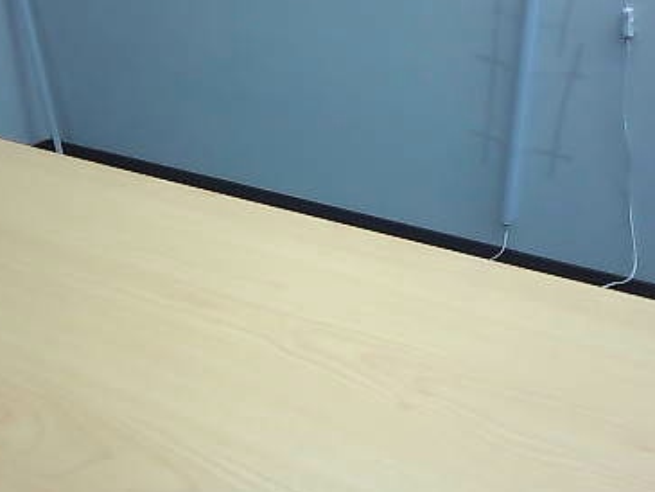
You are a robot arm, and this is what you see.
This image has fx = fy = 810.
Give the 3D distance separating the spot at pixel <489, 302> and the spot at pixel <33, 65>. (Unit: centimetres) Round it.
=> It comes to 248 cm.
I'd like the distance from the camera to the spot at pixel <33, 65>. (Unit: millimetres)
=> Close to 2819 mm.
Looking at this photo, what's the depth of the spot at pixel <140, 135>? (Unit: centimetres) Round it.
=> Maybe 279 cm.
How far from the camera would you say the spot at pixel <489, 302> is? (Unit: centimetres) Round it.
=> Approximately 74 cm.
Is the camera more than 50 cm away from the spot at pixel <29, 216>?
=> yes
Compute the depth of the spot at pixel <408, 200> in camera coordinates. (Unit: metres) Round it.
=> Around 2.39 m.
